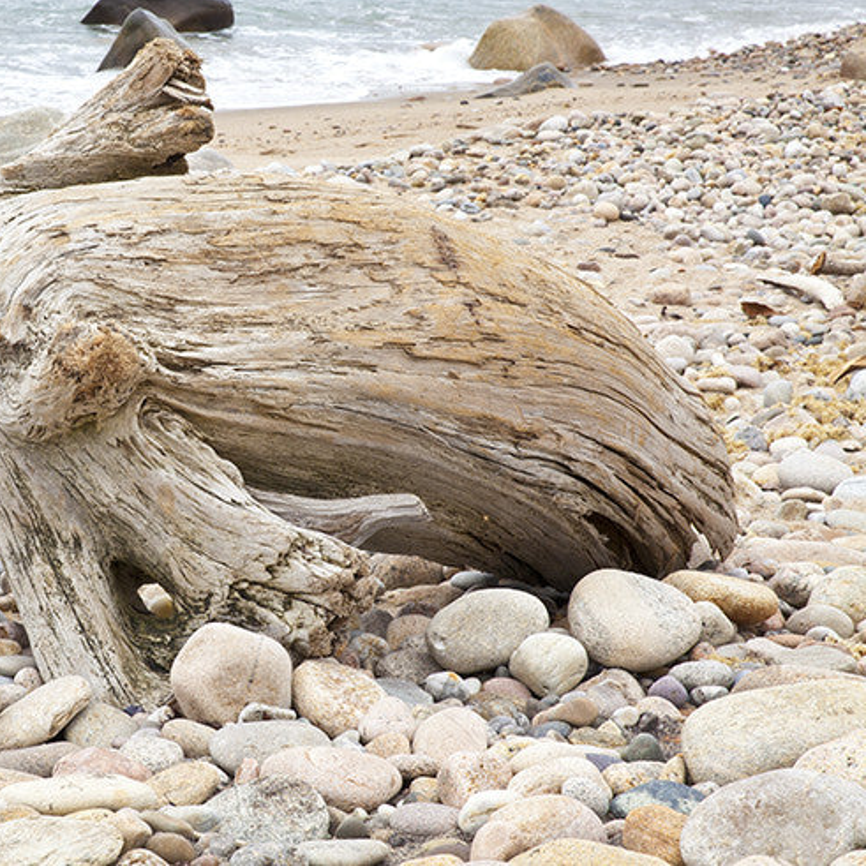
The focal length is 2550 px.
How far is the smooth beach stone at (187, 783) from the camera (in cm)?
540.2
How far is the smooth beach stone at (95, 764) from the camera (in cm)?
553.9
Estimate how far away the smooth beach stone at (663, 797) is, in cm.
493.4
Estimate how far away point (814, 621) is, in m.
7.160
